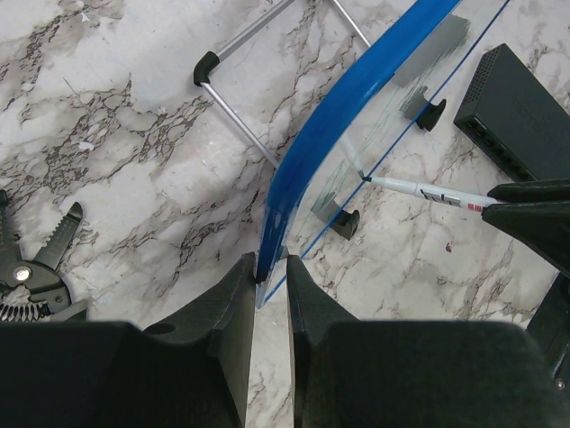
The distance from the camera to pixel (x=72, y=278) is 215 mm.
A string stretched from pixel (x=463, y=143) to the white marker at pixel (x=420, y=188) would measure 176 mm.
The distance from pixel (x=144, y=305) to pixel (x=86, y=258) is 46 mm.
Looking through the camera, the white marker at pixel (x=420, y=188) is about 226 mm away.
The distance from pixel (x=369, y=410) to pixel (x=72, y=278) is 233 mm.
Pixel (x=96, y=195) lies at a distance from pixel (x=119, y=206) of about 15 mm.
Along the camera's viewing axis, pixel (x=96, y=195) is 224 mm out.
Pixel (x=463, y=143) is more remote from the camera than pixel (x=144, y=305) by 131 mm.
